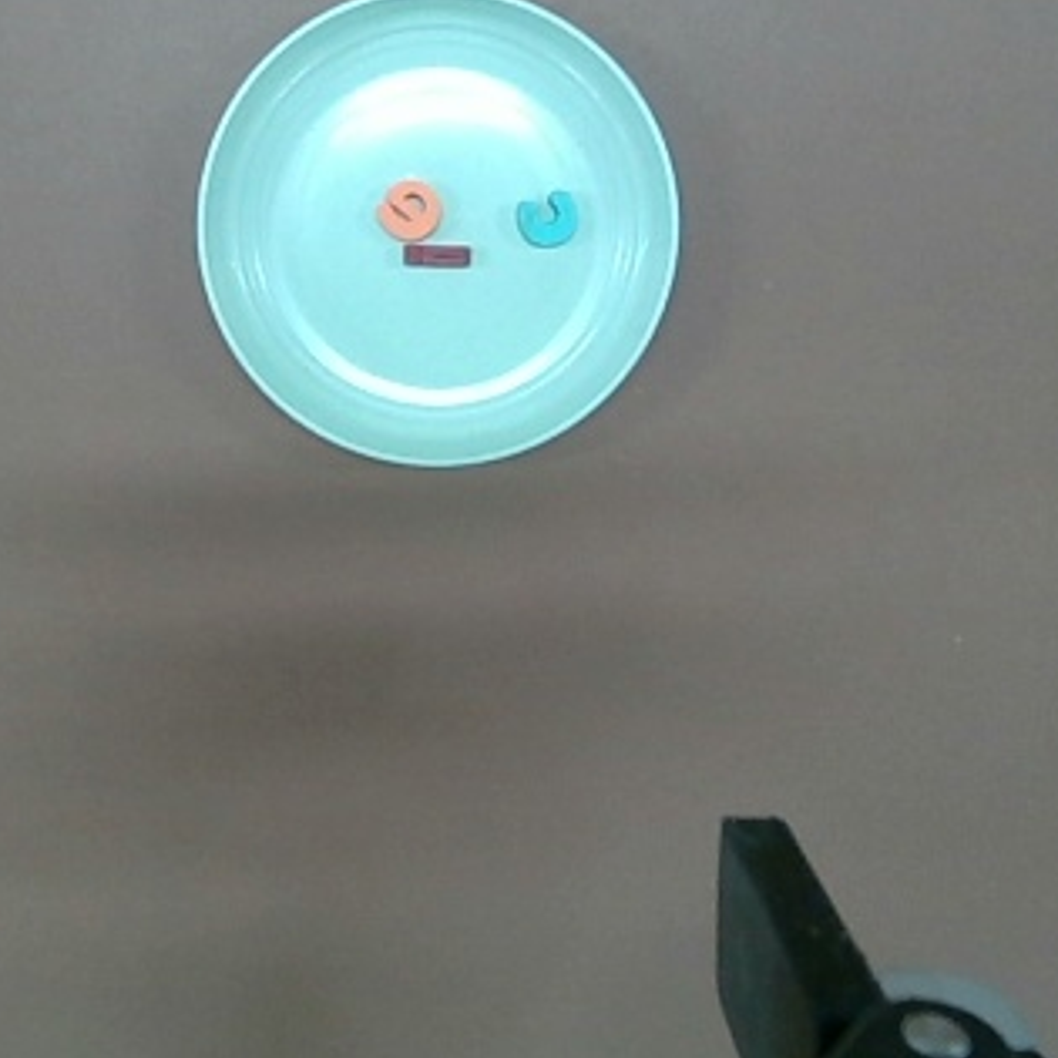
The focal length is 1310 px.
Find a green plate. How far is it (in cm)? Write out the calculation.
Position in the image: (465, 95)
Endpoints: (199, 225), (676, 225)
Size in the image = 676 − 199 = 477 px
Actual size ≈ 19.6 cm
Depth = focal length × actual size / size in the image = 1310 × 19.6 / 477 = 53.8 cm
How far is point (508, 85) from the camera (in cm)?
54.3
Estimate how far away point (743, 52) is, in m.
0.552
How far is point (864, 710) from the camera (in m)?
0.591
